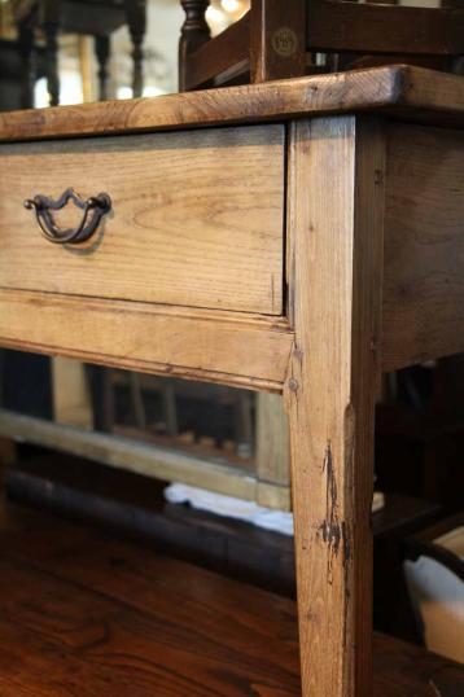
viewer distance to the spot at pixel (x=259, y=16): 1.6 m
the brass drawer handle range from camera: 1.6 m
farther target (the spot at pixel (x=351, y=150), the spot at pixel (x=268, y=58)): the spot at pixel (x=268, y=58)
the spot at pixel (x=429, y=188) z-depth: 1.5 m
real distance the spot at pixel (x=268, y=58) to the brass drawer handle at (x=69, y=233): 0.3 m
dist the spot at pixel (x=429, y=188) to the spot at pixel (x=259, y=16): 0.3 m
